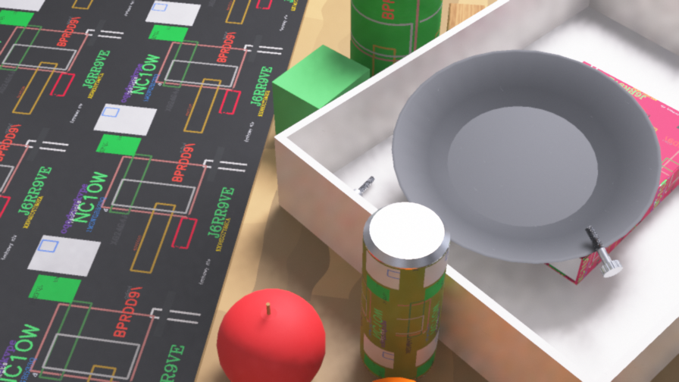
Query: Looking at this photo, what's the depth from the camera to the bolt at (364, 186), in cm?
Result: 79.1cm
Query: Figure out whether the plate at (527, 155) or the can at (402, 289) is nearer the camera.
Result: The can
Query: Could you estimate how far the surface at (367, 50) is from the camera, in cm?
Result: 84.4cm
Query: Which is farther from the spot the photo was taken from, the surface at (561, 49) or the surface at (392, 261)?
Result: The surface at (561, 49)
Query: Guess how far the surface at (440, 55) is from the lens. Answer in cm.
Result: 82.5cm
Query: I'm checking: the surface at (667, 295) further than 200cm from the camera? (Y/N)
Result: N
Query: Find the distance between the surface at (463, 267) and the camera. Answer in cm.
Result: 74.2cm
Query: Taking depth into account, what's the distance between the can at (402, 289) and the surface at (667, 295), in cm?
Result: 24.2cm
